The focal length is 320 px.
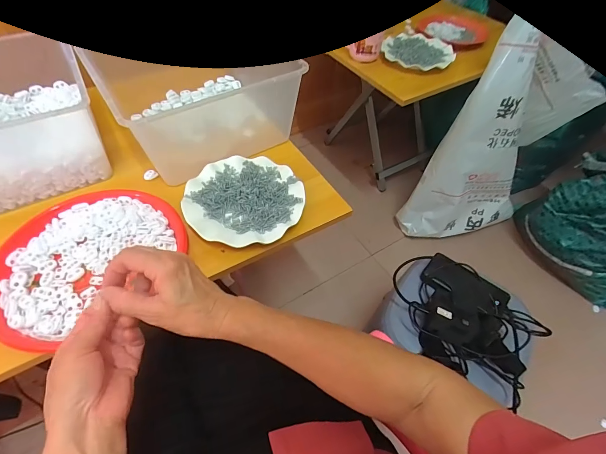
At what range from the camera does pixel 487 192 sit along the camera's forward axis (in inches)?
35.72

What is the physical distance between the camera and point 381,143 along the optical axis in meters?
1.178

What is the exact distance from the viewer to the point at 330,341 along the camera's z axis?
31.7 centimetres

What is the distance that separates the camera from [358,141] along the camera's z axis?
1131 millimetres

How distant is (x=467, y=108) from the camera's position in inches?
29.86

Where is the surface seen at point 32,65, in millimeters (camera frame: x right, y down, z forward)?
(-496, -297, 584)

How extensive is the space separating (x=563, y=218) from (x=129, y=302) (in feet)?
3.289

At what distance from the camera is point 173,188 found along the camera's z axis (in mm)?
528

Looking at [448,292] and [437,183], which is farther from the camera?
[437,183]

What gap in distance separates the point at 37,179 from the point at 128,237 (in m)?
0.167

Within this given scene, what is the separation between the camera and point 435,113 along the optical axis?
1.066m

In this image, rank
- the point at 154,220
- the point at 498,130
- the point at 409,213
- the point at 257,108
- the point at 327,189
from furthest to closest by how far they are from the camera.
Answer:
the point at 409,213
the point at 498,130
the point at 257,108
the point at 327,189
the point at 154,220

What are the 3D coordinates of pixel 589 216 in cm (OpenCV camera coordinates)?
(71.3, -2.7, 79.3)

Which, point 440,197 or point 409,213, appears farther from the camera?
point 409,213

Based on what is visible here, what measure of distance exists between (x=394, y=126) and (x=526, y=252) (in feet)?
1.900

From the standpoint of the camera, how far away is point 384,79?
2.406 ft

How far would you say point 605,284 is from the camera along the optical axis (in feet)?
2.760

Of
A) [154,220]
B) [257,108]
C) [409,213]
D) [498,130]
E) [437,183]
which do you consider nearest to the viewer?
[154,220]

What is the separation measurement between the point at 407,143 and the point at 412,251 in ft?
1.262

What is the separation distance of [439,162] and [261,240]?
63.0 centimetres

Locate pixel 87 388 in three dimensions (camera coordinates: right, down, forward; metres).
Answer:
(-0.176, 0.132, 0.261)

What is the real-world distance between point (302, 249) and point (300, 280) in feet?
0.353

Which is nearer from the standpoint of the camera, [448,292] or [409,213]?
[448,292]
